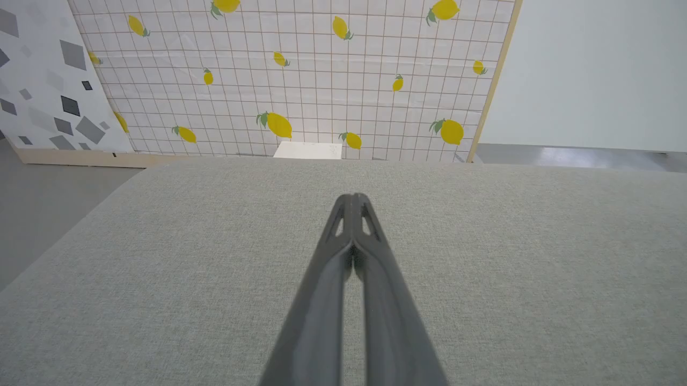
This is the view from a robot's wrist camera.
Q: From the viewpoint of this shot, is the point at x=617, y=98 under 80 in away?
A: yes
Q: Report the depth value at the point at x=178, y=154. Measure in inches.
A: It's 39.2 in away.
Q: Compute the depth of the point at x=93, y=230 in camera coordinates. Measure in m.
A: 0.297 m or so.
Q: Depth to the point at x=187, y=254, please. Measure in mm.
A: It's about 266 mm away.
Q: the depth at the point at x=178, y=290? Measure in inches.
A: Looks like 9.1 in.
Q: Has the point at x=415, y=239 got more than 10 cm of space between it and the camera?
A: yes
